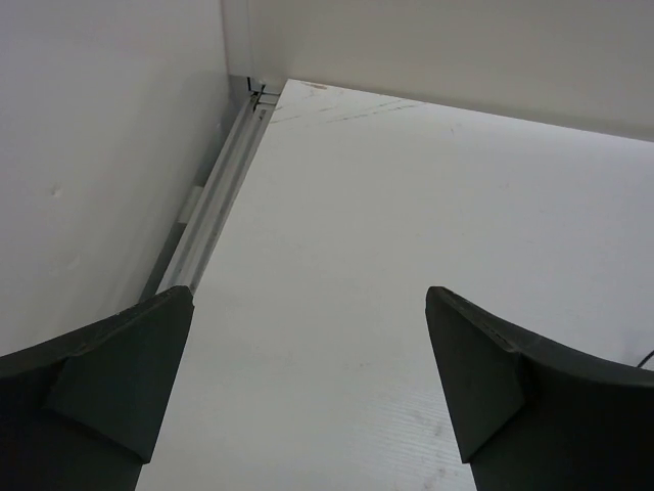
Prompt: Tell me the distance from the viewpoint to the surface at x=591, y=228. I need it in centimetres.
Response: About 55.0 centimetres.

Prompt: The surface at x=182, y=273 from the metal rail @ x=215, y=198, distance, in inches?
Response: Around 5.0 inches, point to point.

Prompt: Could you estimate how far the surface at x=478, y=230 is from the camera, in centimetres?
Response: 53.4 centimetres from the camera.

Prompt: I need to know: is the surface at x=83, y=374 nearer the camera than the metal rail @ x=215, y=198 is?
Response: yes

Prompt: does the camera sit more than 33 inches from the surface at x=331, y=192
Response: no

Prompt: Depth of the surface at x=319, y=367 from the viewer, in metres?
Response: It's about 0.415 metres away.

